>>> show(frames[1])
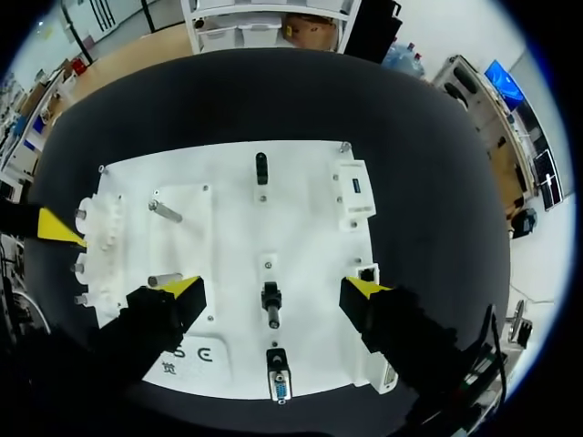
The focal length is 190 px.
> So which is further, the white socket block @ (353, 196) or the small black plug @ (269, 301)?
white socket block
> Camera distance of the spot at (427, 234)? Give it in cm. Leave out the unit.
17
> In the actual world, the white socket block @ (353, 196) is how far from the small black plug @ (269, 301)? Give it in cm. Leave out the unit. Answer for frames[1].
10
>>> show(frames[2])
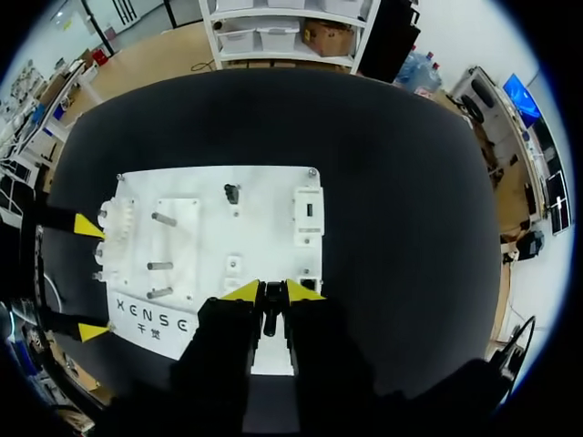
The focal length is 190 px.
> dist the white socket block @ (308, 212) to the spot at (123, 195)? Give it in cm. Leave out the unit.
26
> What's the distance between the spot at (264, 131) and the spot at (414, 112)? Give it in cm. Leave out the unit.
28
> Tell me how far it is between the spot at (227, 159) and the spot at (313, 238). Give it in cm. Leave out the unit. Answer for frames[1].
10
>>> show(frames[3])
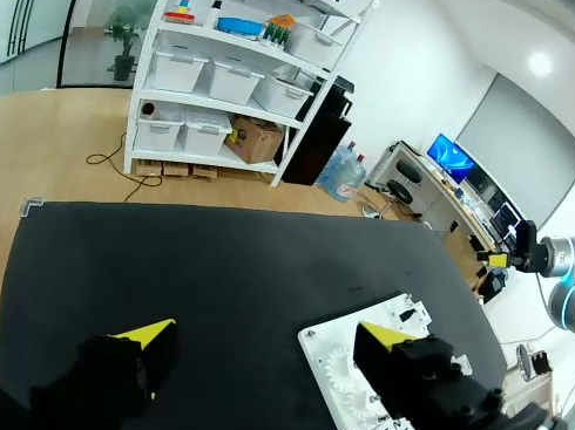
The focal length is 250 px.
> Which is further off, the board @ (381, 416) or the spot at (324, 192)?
spot at (324, 192)
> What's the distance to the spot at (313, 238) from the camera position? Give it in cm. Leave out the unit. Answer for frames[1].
15
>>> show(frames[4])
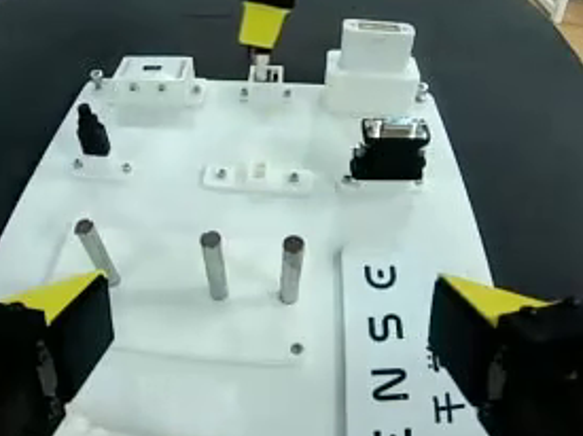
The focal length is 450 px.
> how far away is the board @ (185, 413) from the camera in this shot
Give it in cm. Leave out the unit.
16
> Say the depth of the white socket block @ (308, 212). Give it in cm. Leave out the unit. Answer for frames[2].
19
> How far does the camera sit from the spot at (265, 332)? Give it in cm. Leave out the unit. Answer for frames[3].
27
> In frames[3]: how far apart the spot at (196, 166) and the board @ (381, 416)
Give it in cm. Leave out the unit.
164
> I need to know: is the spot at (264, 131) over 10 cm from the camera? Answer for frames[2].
Yes
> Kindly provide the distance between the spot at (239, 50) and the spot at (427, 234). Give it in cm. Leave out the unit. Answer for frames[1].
37
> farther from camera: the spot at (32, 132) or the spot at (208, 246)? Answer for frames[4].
spot at (32, 132)
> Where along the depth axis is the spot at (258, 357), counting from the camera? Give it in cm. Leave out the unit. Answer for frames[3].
24
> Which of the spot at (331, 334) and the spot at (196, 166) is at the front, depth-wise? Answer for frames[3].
spot at (331, 334)
